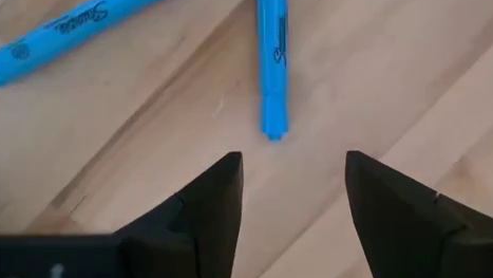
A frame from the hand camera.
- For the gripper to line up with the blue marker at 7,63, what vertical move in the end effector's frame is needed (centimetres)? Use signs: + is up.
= +1.7
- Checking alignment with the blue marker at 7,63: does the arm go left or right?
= left
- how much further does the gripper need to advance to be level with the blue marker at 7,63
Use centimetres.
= 7.8
